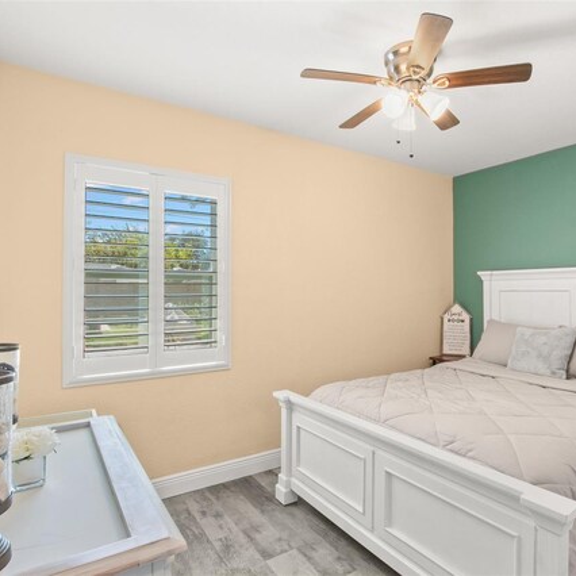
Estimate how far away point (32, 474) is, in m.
1.380
